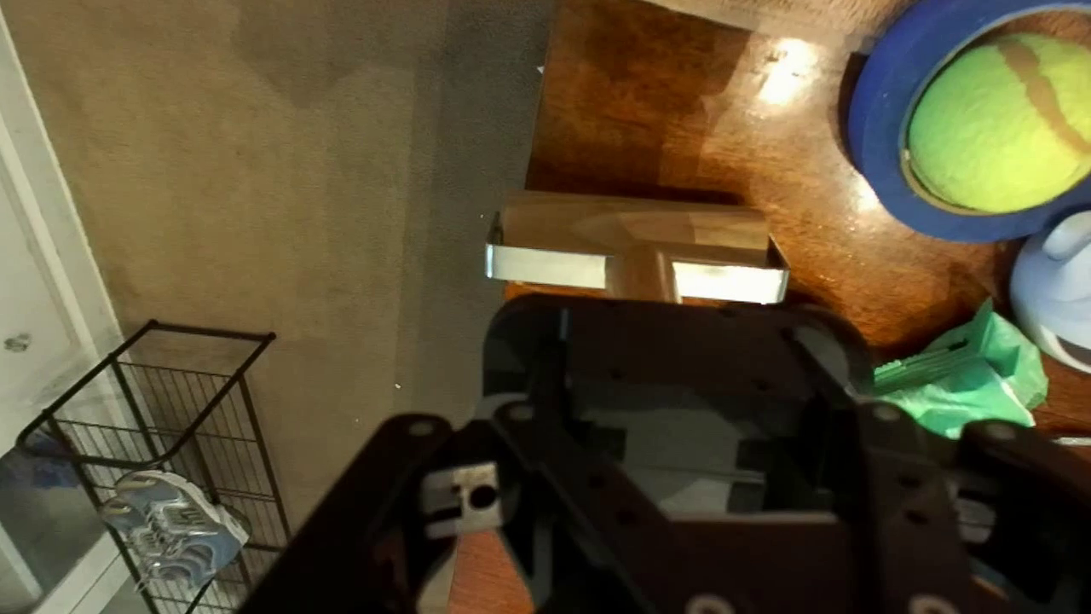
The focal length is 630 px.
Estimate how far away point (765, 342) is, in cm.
15.7
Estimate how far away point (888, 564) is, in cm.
7.6
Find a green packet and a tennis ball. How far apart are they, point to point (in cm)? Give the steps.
Green packet: pixel (972, 380), depth ≈ 29.0 cm
Tennis ball: pixel (1001, 116), depth ≈ 21.3 cm
Difference in the image plane ≈ 10.7 cm
Depth difference = 29.0 − 21.3 = 7.7 cm
Distance = √(difference in the image plane² + depth difference²) = √(10.7² + 7.7²) = 13.2 cm
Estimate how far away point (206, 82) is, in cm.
109.5
